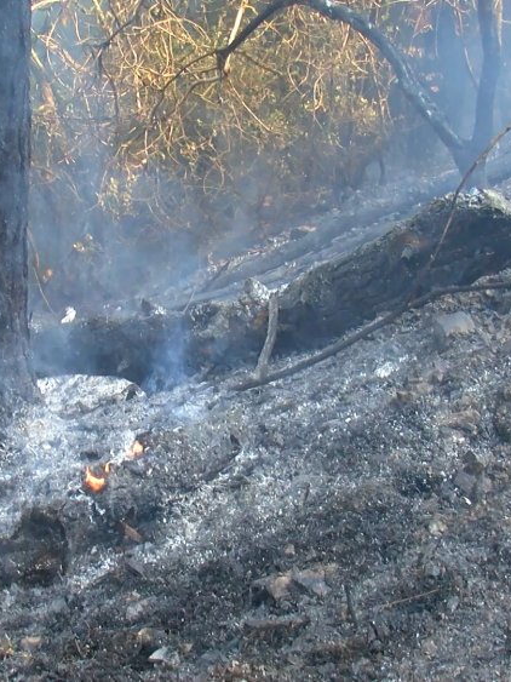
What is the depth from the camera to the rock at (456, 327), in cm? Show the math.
Opposite edges: (431, 328), (476, 328)
Real size across the line of sight ≈ 20.5 cm
Size in pixels = 476 - 431 = 45 px
Focal length ≈ 870 px
Distance from the camera = focal length · real size / size in pixels = 870 · 20.5 / 45 = 396.3 cm
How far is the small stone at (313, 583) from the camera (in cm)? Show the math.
Opposite edges: (296, 572), (329, 592)
Real size across the line of sight ≈ 11.1 cm
Size in pixels = √((329 - 296)² + (592 - 572)²) = 39 px
Distance from the camera = focal length · real size / size in pixels = 870 · 11.1 / 39 = 247.6 cm
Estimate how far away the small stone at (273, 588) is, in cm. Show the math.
Opposite edges: (253, 587), (292, 587)
Real size across the line of sight ≈ 11.2 cm
Size in pixels = 292 - 253 = 39 px
Distance from the camera = focal length · real size / size in pixels = 870 · 11.2 / 39 = 249.8 cm
